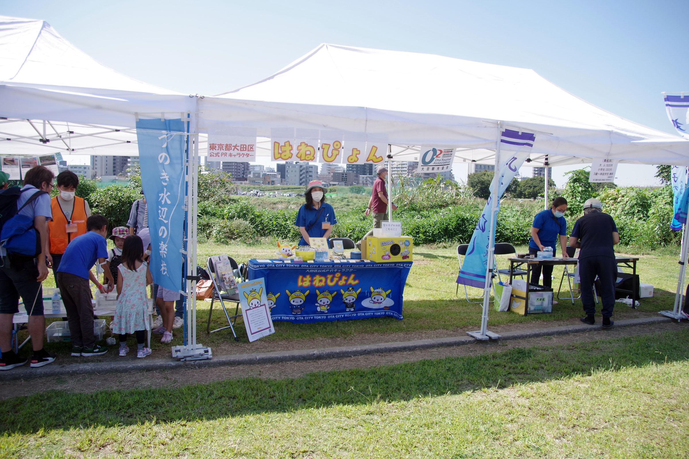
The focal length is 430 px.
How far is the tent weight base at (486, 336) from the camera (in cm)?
493.8
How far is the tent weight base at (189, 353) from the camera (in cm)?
403.9
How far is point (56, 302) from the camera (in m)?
4.250
